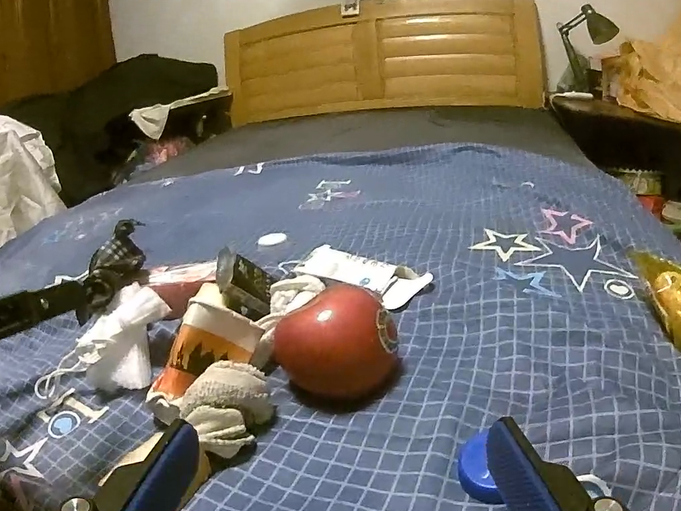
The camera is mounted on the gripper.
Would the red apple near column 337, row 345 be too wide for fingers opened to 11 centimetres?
No
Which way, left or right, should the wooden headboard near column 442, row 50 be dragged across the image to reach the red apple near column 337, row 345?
Left
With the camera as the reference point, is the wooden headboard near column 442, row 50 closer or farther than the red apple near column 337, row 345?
Farther
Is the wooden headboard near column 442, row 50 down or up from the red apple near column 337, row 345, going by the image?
Up
